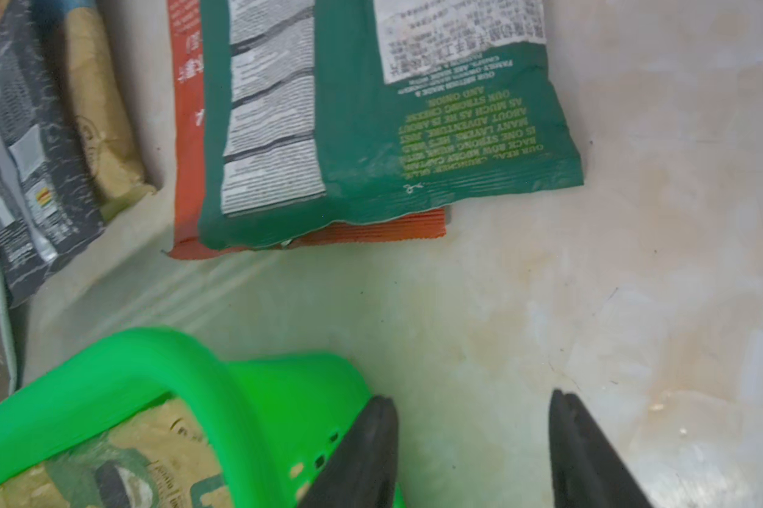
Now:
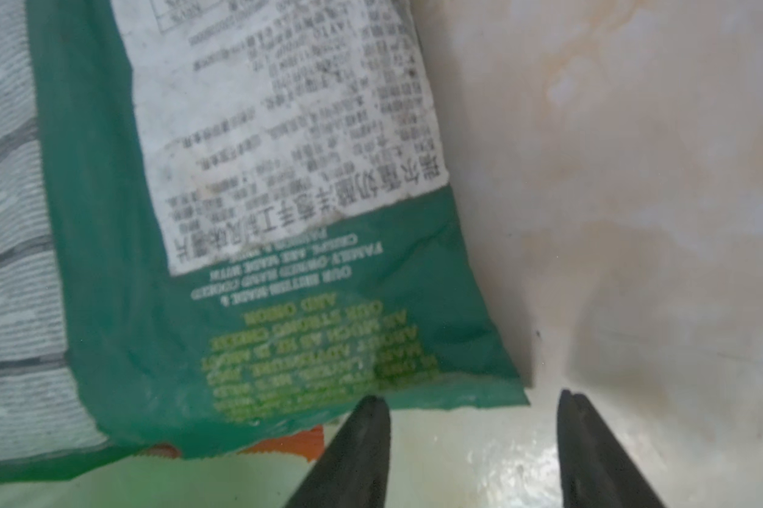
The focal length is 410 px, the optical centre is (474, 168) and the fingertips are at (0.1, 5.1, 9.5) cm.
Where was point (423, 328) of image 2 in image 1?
[530, 112]
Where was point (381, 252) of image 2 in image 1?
[511, 65]
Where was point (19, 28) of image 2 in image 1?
out of view
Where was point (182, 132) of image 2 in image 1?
[401, 10]
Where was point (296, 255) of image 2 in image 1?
[462, 68]
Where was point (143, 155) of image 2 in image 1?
[376, 22]
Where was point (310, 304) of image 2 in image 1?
[468, 93]
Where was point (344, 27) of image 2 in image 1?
out of view
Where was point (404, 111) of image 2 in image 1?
out of view
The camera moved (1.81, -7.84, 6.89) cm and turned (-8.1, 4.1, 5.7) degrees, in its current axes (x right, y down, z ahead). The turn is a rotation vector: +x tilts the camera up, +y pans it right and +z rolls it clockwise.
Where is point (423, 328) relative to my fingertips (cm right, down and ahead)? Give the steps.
Match in image 1: (530, 112)
Lens distortion: small
Without the rotation = (530, 112) rotated by (8.1, -4.1, -5.7) degrees = (493, 48)
Disparity in y = 48 - 328 = -280 px
Pixels from centre = 48 - 168 = -120 px
Depth = (focal length × move down - pixels from centre × move ahead) / disparity = (410 × (-7.84) - (-120) × 6.89) / (-280) = (-3214.4 - (-826.8)) / (-280) = -2387.6 / (-280) = 8.5 cm
Right of the camera ≈ -1.1 cm
Down from the camera ≈ 3.1 cm
From the fingertips = (right, down, depth) - fingertips = (-1.1, 3.1, 8.5) - (0.1, 5.1, 9.5) = (-1.2, -2.0, -1.0) cm
Between the fingers? no
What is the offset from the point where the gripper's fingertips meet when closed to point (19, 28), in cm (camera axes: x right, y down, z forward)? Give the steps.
Match in image 1: out of view, so can't triangulate
Depth ≈ 11.5 cm
Right of the camera ≈ -12.8 cm
Down from the camera ≈ -3.7 cm
From the fingertips = (right, down, depth) - fingertips = (-12.8, -3.7, 11.5) - (0.1, 5.1, 9.5) = (-12.9, -8.8, 2.0) cm
Between the fingers? no
